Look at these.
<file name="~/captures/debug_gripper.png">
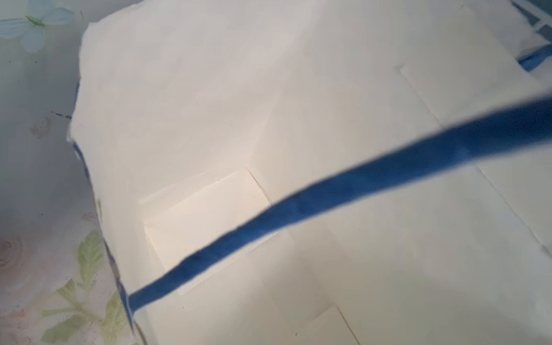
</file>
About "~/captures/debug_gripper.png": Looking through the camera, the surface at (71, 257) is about 30.4 cm away.
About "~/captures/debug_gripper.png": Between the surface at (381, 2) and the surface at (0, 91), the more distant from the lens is the surface at (0, 91).
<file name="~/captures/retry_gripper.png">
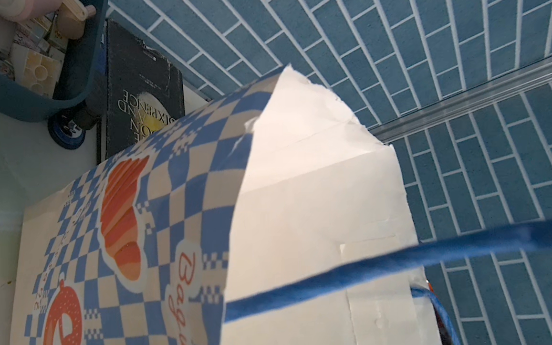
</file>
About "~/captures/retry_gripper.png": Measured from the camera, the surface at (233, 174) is 8.5 cm away.
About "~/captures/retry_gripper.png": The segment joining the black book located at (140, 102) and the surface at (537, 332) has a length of 76.1 cm.
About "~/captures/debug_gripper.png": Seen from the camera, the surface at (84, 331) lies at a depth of 28.4 cm.
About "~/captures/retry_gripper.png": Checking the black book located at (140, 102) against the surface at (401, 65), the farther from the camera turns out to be the surface at (401, 65).
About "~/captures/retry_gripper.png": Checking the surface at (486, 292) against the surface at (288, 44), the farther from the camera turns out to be the surface at (486, 292).
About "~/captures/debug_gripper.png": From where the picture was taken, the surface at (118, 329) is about 29.6 cm away.
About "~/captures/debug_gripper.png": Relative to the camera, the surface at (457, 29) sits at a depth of 16.2 cm.
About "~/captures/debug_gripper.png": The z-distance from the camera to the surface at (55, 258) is 29.8 cm.
